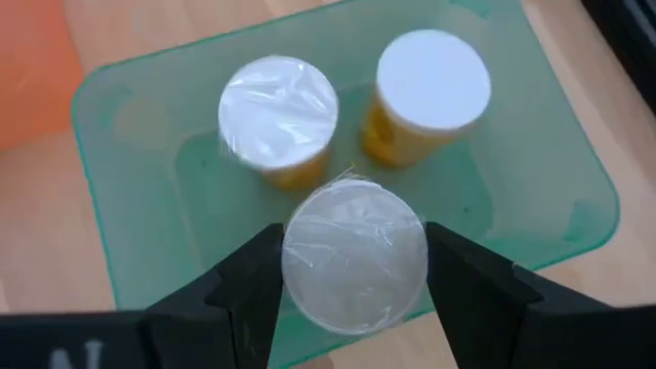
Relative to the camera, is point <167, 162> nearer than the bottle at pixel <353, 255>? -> no
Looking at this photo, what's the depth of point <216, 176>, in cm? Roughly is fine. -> about 19 cm
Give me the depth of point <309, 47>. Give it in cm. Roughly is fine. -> about 20 cm
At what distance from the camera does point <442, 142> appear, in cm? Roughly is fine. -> about 13 cm
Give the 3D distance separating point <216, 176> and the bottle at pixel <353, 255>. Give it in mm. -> about 116 mm
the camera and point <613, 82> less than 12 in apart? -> yes
